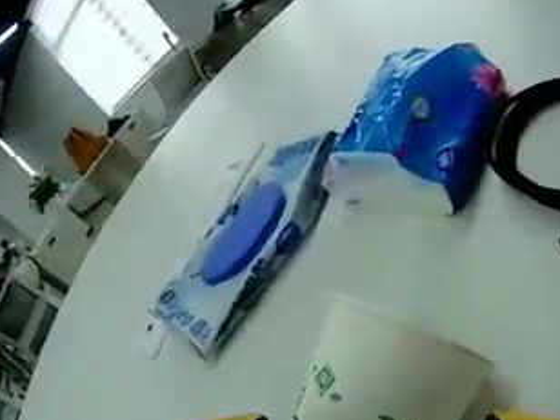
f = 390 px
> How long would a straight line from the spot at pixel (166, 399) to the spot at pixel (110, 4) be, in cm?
364.6
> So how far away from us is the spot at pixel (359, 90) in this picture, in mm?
434
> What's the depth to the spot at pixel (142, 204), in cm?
73.6
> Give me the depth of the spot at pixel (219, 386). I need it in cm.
26.5
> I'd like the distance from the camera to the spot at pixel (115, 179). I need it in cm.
288.6
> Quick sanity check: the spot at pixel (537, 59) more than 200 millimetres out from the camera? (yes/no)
Yes
